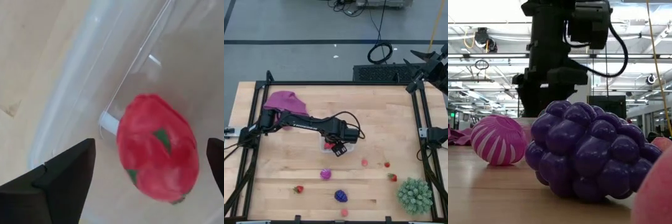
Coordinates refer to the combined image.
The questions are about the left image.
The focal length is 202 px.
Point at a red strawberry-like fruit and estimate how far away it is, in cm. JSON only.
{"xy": [158, 149], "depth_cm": 10.4}
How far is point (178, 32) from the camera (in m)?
0.129
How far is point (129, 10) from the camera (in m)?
0.130
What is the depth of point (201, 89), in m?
0.137
